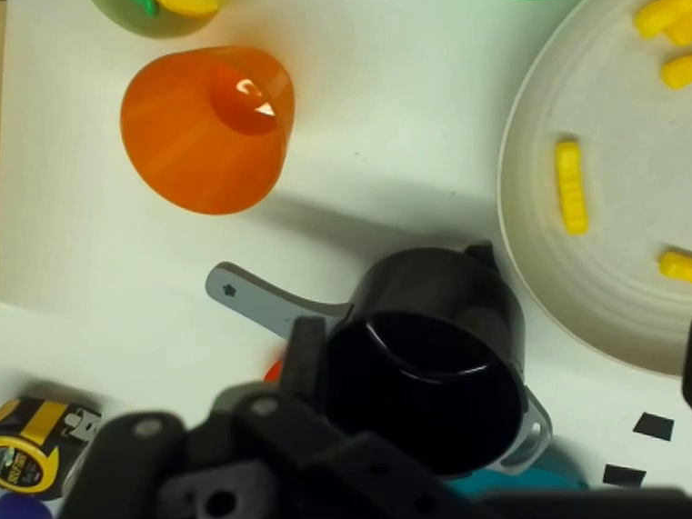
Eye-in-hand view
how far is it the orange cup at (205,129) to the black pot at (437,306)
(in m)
0.150 meters
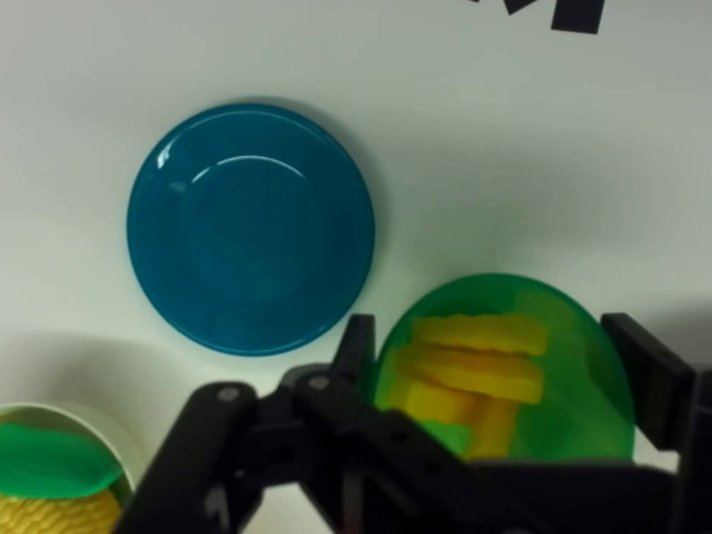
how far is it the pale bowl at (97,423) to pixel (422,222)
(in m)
0.146 meters
